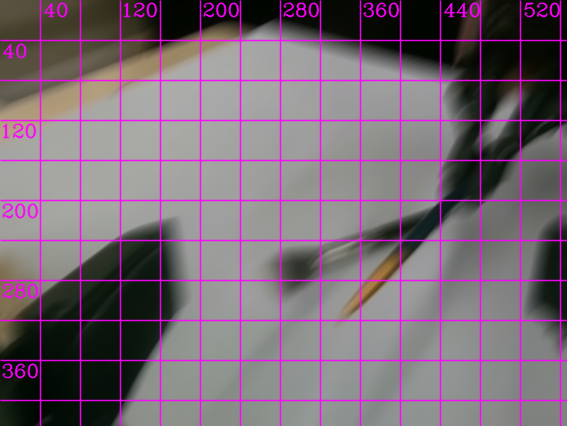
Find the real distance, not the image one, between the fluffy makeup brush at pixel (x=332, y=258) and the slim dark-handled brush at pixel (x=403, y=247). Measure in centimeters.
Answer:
8.9 cm
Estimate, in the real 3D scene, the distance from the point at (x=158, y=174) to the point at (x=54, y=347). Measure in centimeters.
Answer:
29.4 cm
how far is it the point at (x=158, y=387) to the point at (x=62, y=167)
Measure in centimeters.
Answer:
22.8 cm
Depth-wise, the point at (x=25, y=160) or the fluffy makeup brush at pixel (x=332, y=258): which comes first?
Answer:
the fluffy makeup brush at pixel (x=332, y=258)
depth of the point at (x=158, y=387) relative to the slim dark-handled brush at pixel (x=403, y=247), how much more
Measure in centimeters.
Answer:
3.5 cm
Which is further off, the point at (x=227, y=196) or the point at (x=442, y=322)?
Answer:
the point at (x=227, y=196)
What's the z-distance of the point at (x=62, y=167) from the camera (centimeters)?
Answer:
34.7 cm
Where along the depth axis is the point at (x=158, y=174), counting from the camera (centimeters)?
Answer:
33.9 cm
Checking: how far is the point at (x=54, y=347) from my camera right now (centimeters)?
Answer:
5.9 cm
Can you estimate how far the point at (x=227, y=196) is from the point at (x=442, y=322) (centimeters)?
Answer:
18.7 cm
